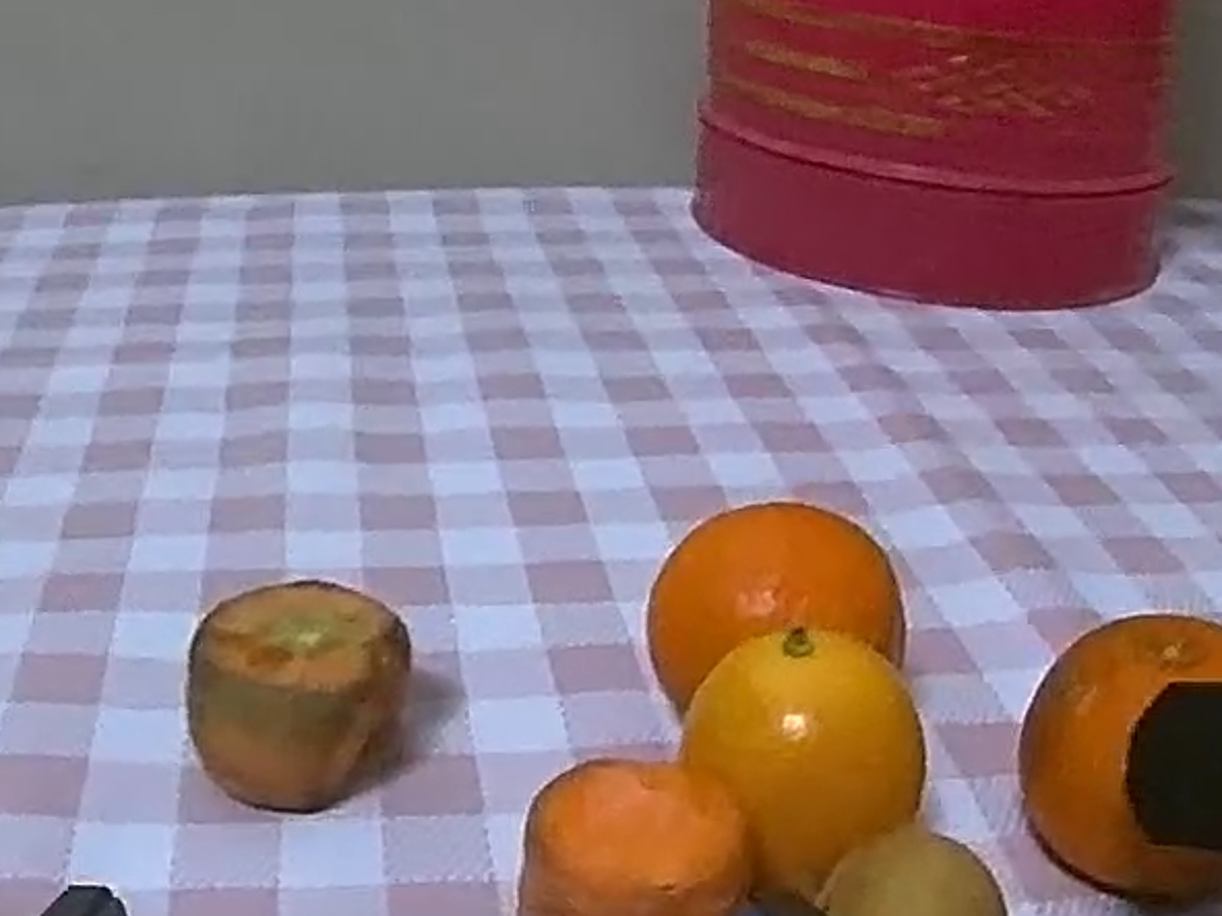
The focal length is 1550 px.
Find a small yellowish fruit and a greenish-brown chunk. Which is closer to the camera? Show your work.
Small yellowish fruit: pixel (919, 910), depth ≈ 16.8 cm
Greenish-brown chunk: pixel (300, 693), depth ≈ 21.2 cm
Compare the depths: 16.8 < 21.2
Closer: small yellowish fruit
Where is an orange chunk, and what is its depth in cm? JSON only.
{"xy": [633, 894], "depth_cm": 17.4}
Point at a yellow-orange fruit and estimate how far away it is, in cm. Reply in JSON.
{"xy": [803, 761], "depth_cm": 18.6}
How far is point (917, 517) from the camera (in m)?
0.303
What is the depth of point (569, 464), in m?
0.325
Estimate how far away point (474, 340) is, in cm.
38.8
